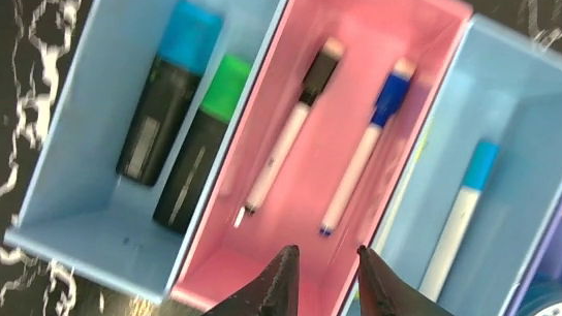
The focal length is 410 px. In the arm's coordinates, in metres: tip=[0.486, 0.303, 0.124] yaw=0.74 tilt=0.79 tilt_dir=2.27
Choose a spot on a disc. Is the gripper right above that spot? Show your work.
Disc: at (560, 314)
Going straight down, the gripper lands at: (321, 223)
Gap right in the picture ≈ 0.115 m
Gap up in the picture ≈ -0.039 m
Picture right, in the arm's axes = (cos(yaw), sin(yaw)) = (cos(0.74), sin(0.74)) = (0.738, 0.674)
Picture up, in the arm's axes = (-sin(yaw), cos(yaw)) = (-0.674, 0.738)
Move = gap right × picture right + gap up × picture up = 0.115 × (0.738, 0.674) + (-0.039) × (-0.674, 0.738) = (0.111, 0.049) m
Goal = tip + move = (0.486, 0.303) + (0.111, 0.049) = (0.597, 0.352) m
Distance to move = √(0.111² + 0.049²) = 0.121 m
Lined up (within 0.02 m)? 0.121 ≥ 0.02, so no
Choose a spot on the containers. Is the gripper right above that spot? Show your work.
Containers: at (90, 247)
Going straight down, the gripper lands at: (321, 223)
Gap right in the picture ≈ -0.112 m
Gap up in the picture ≈ -0.003 m
Picture right, in the arm's axes = (cos(yaw), sin(yaw)) = (cos(0.74), sin(0.74)) = (0.738, 0.674)
Picture up, in the arm's axes = (-sin(yaw), cos(yaw)) = (-0.674, 0.738)
Move = gap right × picture right + gap up × picture up = -0.112 × (0.738, 0.674) + (-0.003) × (-0.674, 0.738) = (-0.081, -0.078) m
Goal = tip + move = (0.486, 0.303) + (-0.081, -0.078) = (0.405, 0.225) m
Distance to move = √((-0.081)² + (-0.078)²) = 0.112 m
Lined up (within 0.02 m)? 0.112 ≥ 0.02, so no
